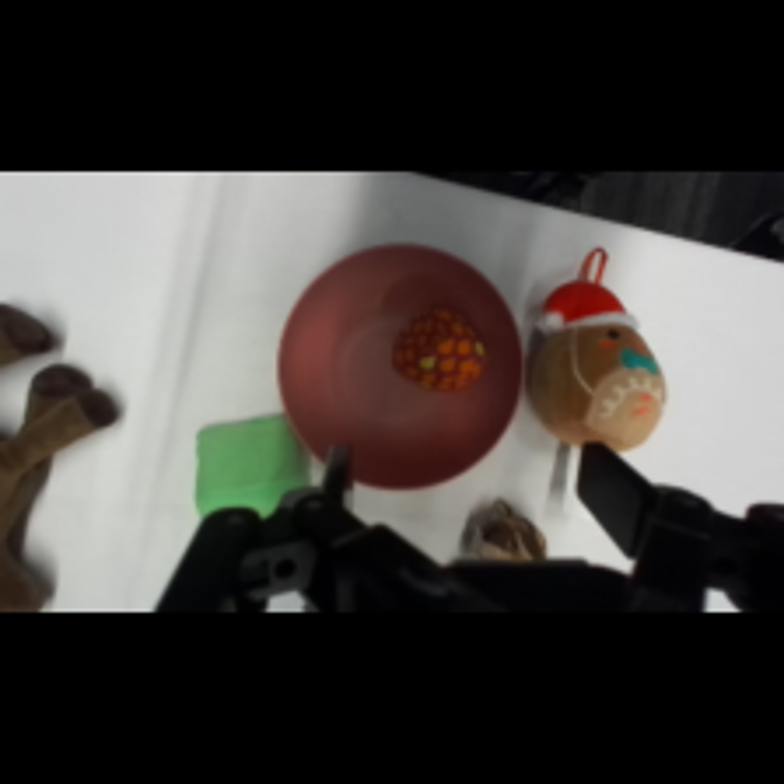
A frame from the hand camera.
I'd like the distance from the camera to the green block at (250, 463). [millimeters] The green block at (250, 463) has a depth from the camera of 314 mm.
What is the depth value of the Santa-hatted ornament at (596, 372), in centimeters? The camera sees the Santa-hatted ornament at (596, 372) at a depth of 29.9 cm.
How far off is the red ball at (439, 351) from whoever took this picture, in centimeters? The red ball at (439, 351) lies at roughly 31.0 cm from the camera.
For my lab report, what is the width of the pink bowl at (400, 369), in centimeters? The pink bowl at (400, 369) is roughly 17.4 cm across.
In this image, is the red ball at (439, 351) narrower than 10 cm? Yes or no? yes
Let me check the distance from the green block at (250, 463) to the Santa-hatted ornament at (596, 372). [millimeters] The straight-line distance between the green block at (250, 463) and the Santa-hatted ornament at (596, 372) is 259 mm.
